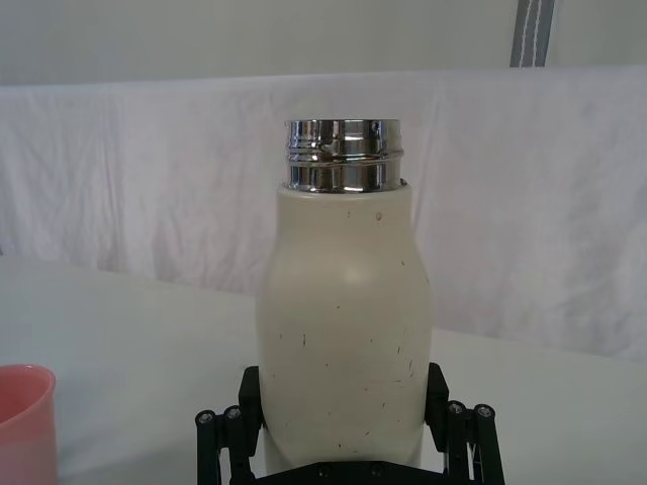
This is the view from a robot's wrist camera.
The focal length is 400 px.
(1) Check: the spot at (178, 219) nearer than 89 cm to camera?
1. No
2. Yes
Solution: 2. Yes
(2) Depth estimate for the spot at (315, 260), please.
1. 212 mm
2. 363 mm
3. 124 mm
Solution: 3. 124 mm
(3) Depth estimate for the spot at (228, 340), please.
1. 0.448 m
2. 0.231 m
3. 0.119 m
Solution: 1. 0.448 m
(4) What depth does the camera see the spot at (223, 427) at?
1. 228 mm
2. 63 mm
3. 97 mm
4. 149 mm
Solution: 4. 149 mm
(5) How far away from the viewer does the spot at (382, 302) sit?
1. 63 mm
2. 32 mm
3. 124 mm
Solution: 3. 124 mm
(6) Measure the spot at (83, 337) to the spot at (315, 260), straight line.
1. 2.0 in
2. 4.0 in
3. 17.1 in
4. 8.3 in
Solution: 3. 17.1 in
